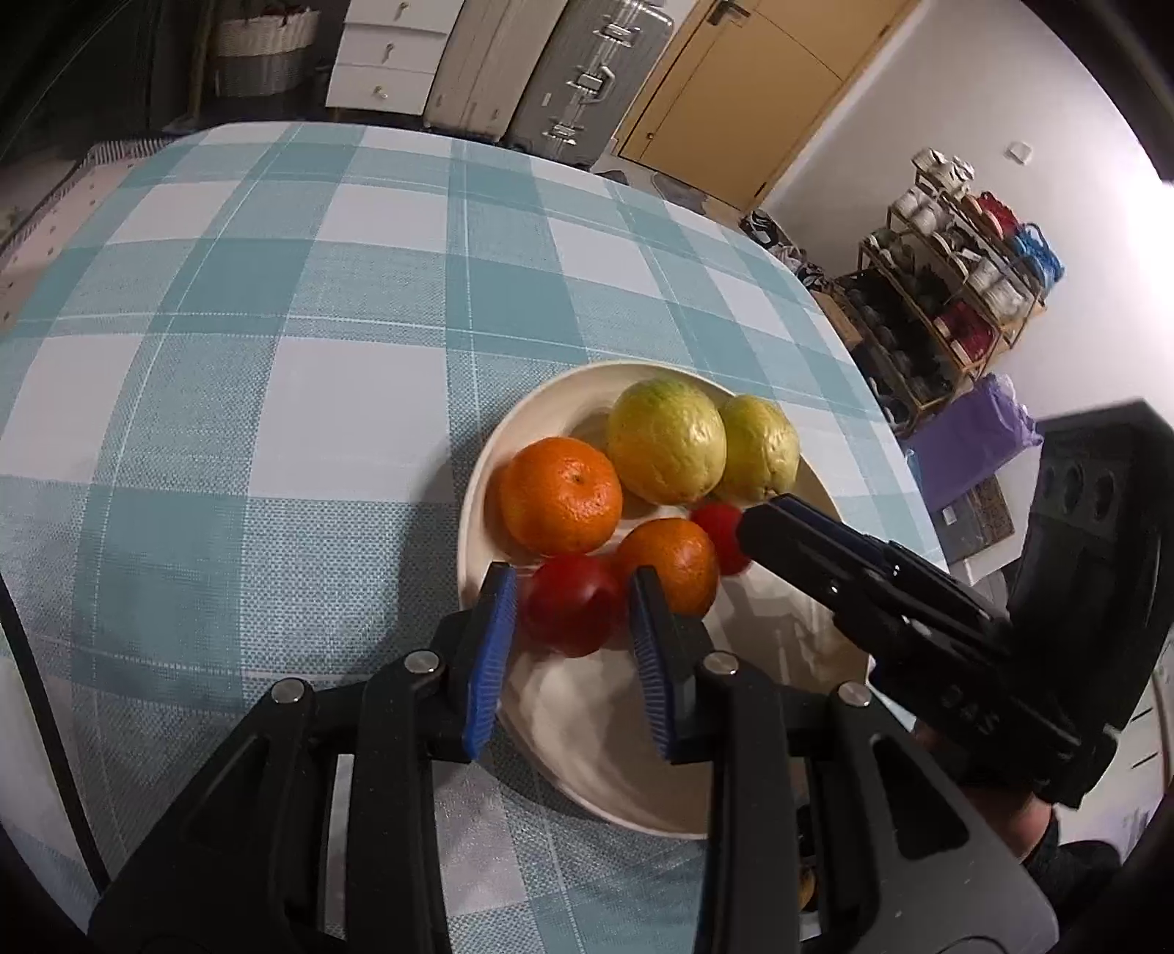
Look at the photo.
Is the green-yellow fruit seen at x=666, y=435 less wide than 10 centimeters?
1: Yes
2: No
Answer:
1: Yes
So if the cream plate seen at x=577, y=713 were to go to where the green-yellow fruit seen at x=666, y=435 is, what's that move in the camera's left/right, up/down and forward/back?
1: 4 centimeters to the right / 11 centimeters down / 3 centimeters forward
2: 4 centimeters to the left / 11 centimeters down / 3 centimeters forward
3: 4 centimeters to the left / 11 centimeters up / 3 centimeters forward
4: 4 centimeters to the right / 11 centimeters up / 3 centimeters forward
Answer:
4: 4 centimeters to the right / 11 centimeters up / 3 centimeters forward
